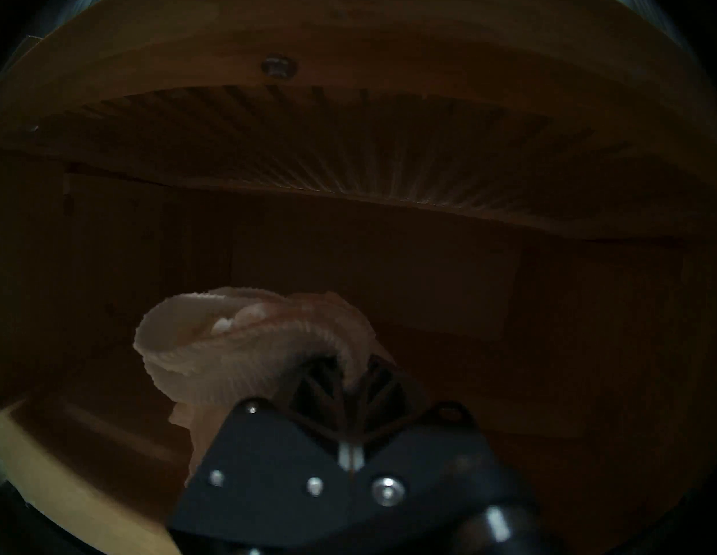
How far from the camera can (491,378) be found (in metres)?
0.257

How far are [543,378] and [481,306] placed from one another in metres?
0.120

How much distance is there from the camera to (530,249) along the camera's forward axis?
0.311 m

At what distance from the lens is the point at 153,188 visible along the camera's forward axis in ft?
0.727

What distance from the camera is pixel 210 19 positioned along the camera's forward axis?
45 mm

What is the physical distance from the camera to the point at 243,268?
1.208ft

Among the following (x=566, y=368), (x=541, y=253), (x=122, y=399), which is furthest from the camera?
(x=541, y=253)

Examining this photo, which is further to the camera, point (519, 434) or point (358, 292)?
point (358, 292)

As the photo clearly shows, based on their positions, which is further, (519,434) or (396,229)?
(396,229)

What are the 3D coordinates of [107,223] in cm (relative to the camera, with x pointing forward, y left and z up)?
(18.3, 19.2, 4.1)

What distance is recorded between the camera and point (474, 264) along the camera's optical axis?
0.337 m

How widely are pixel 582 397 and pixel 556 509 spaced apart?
3.96 inches

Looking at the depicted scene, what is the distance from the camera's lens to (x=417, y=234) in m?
0.340

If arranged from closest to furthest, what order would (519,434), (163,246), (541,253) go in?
(519,434) < (163,246) < (541,253)

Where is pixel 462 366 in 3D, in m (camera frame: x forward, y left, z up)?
(0.275, -0.104, -0.090)

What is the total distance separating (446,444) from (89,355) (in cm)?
25.3

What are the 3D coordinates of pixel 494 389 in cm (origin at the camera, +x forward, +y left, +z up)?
(23.6, -11.9, -9.9)

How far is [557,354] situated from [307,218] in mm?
304

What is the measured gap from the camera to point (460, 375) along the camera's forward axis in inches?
10.14

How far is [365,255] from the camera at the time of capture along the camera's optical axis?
350 mm

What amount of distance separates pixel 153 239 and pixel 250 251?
13.7 centimetres

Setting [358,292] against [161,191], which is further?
[358,292]

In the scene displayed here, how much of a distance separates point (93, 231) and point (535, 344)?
1.306ft
